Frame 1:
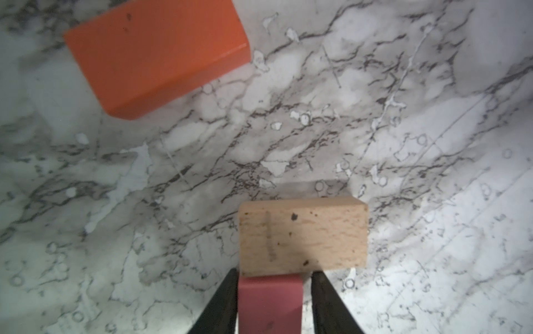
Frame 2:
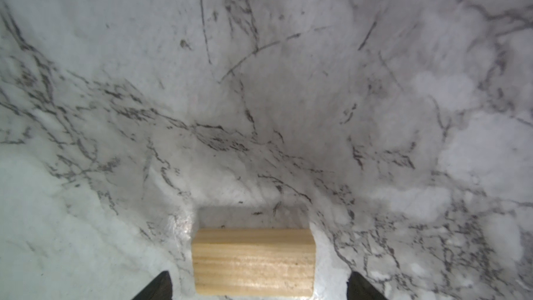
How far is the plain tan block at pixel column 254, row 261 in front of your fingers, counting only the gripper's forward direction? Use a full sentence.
The axial distance from the jaws to the plain tan block at pixel column 254, row 261 is 0.006 m.
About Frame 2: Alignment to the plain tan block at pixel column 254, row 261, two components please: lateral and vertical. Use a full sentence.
To point right at the plain tan block at pixel column 254, row 261, I need to shift 0.001 m to the left and 0.008 m up.
